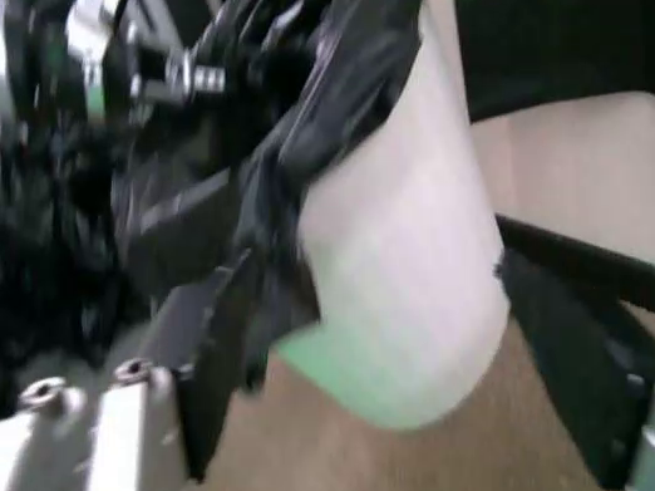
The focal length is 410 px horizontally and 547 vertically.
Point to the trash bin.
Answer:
(402, 278)

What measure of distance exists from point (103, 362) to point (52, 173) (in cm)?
30.5

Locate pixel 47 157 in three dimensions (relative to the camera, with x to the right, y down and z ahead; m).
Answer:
(-0.559, -0.130, 0.818)

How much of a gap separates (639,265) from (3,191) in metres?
1.073

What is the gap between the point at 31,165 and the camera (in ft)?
2.664

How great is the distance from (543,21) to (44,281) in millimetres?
963

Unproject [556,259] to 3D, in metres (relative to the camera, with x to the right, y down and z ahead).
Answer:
(0.320, 0.015, 0.562)

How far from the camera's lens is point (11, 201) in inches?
32.02

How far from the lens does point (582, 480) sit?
0.407 metres

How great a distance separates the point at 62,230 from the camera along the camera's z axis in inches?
32.51

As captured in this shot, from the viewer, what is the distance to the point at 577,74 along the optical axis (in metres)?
0.421

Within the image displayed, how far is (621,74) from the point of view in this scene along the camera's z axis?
401mm

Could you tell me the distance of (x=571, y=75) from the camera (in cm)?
42.4

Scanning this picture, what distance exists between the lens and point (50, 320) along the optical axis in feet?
2.894
